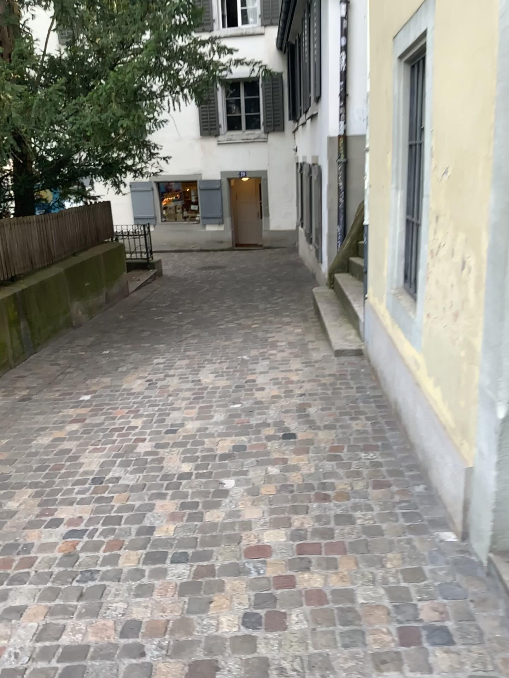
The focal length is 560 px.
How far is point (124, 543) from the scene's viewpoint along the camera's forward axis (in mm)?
2570

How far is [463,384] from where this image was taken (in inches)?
88.8

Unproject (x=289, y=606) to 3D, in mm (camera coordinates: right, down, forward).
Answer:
(131, 1014, 2074)

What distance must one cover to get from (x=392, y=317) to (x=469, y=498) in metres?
1.87

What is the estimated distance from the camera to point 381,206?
392 cm

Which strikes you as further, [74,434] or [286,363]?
[286,363]

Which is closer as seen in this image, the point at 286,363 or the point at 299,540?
the point at 299,540

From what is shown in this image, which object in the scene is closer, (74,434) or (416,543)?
(416,543)

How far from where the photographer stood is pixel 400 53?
339 cm

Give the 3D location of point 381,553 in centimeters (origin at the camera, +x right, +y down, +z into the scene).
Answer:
(53, 92, 233)

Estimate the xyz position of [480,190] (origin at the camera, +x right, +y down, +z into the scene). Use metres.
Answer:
(0.80, -0.50, 2.00)

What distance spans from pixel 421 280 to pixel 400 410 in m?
0.94

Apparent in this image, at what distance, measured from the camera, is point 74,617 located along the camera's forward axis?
2.14 metres

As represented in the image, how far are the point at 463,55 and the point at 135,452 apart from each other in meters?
2.73

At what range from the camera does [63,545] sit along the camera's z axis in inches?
102

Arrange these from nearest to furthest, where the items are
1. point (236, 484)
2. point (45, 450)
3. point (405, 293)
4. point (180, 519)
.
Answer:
point (180, 519) < point (236, 484) < point (45, 450) < point (405, 293)

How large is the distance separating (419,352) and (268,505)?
113 centimetres

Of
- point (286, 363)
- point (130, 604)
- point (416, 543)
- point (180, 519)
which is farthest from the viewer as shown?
point (286, 363)

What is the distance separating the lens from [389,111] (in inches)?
143

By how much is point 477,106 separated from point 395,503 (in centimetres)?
176

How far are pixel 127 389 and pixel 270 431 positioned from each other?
1.59 metres

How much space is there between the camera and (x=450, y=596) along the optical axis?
205cm

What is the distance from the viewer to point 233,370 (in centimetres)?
489
